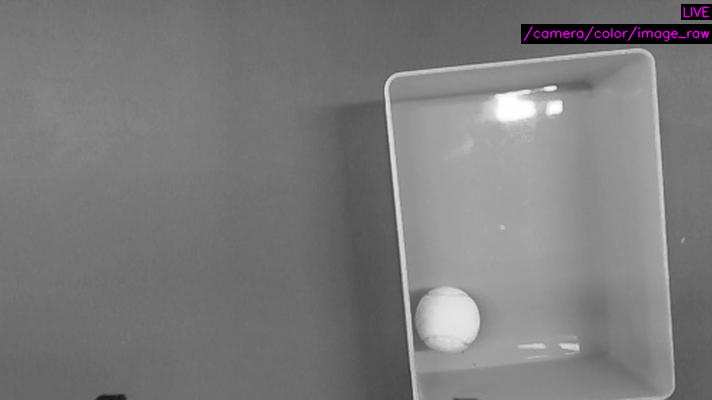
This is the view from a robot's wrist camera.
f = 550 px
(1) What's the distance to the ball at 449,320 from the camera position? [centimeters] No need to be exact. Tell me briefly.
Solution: It's about 54 centimeters away.
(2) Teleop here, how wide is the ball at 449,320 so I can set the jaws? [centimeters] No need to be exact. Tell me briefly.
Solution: Roughly 7 centimeters.
